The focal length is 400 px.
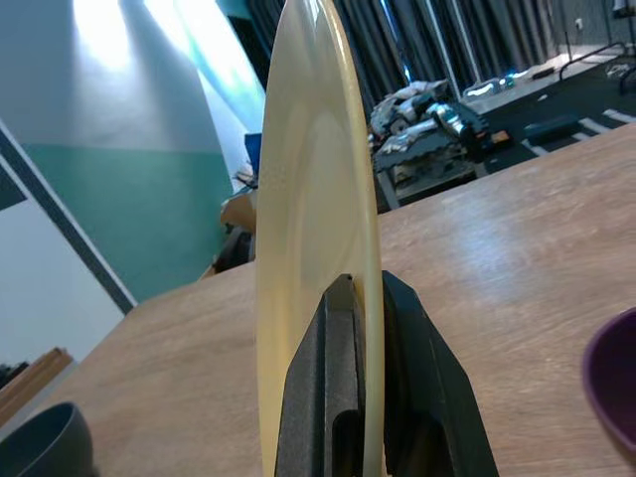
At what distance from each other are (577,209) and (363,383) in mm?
372

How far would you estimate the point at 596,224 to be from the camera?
331mm

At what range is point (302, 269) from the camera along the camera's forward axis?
7.25 inches

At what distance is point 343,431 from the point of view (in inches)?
2.52

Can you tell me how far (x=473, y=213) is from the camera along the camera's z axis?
17.58 inches

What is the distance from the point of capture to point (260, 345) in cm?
20.4

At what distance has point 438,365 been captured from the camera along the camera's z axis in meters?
0.07

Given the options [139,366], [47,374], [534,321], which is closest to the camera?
[534,321]

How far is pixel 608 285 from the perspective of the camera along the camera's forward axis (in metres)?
0.27

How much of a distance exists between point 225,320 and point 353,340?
1.522 feet

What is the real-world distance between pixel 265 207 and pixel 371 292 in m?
0.14

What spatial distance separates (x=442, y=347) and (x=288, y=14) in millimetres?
123

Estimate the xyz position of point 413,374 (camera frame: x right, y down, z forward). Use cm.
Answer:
(1.6, 2.4, 6.8)

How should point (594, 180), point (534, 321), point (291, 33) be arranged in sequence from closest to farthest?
point (291, 33), point (534, 321), point (594, 180)

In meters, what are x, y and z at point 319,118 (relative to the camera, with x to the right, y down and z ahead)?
(0.000, -0.042, 0.149)

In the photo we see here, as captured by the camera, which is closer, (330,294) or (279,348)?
(330,294)

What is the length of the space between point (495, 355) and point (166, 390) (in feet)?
1.10

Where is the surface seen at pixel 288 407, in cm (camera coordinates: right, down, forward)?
(-0.5, 3.0, 6.8)

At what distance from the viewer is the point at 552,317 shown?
26.5 centimetres

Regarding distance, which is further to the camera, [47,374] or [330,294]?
[47,374]

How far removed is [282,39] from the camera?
0.505ft

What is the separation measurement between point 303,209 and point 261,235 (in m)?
0.04

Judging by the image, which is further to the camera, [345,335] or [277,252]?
[277,252]
